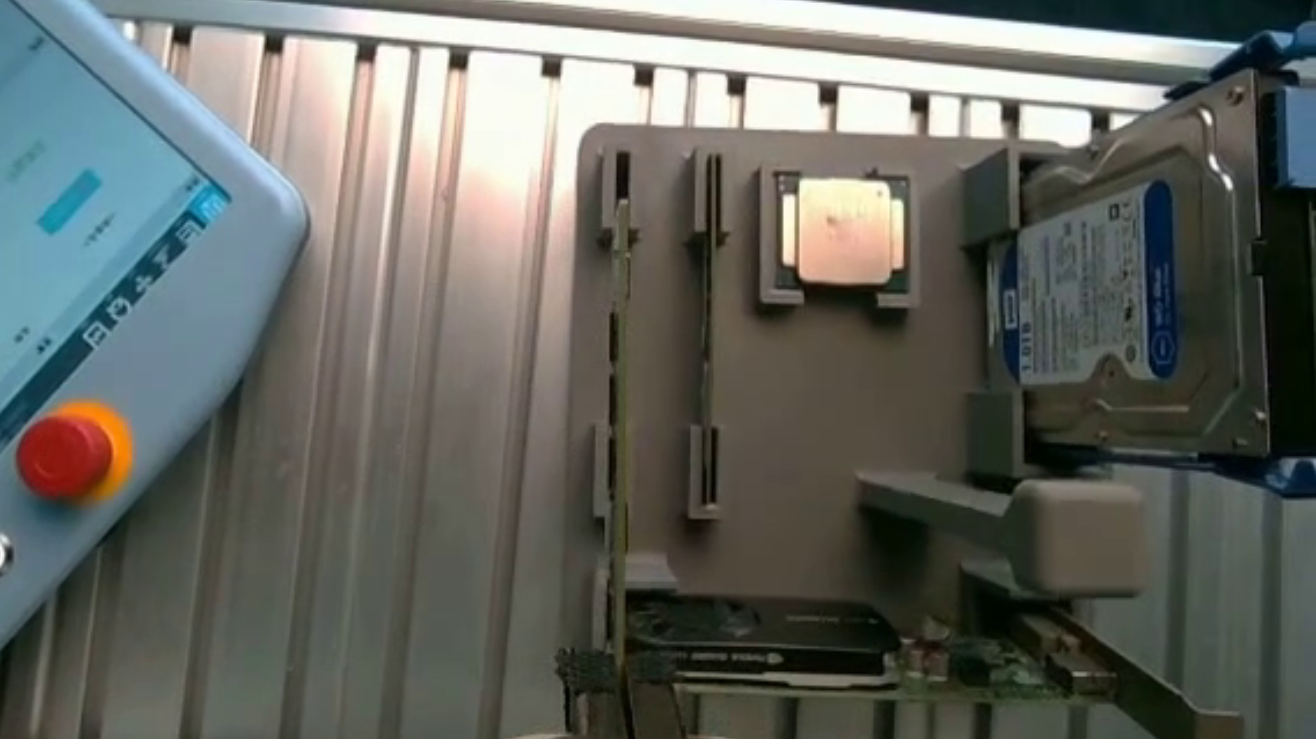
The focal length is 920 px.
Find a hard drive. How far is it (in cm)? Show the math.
Location: (1150, 290)
Edge pixels: (1152, 114), (1152, 452)
Size in the image = 452 - 114 = 338 px
Real size ≈ 10.1 cm
Distance from the camera = focal length × real size / size in the image = 920 × 10.1 / 338 = 27.5 cm
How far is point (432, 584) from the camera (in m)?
0.368
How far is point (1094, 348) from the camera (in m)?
0.295
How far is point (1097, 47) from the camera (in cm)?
39.7
